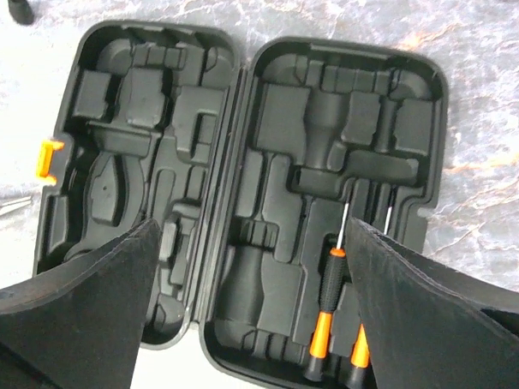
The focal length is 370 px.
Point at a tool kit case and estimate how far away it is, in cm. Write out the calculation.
Position in the image: (217, 144)
Edges: (212, 363), (254, 56)
Span in the image = sqrt((254 - 212)^2 + (363 - 56)^2) = 310 px
Actual span ≈ 23.1 cm
Distance = focal length * actual span / span in the image = 370 * 23.1 / 310 = 27.6 cm
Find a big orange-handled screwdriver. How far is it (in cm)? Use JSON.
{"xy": [331, 284], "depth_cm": 26.4}
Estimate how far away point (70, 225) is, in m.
0.309
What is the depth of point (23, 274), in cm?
34.4
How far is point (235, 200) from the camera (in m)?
0.280
